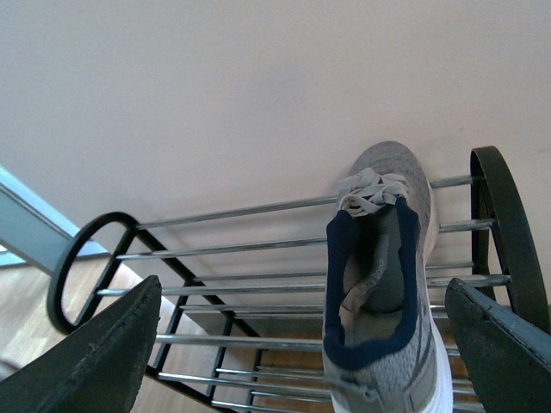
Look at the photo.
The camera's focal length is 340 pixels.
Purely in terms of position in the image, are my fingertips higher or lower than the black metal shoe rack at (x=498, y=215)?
In the image, the fingertips appear lower than the black metal shoe rack at (x=498, y=215).

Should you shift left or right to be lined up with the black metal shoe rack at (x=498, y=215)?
My answer: right.

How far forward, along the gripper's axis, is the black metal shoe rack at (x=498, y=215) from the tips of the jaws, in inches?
Approximately 6 in.

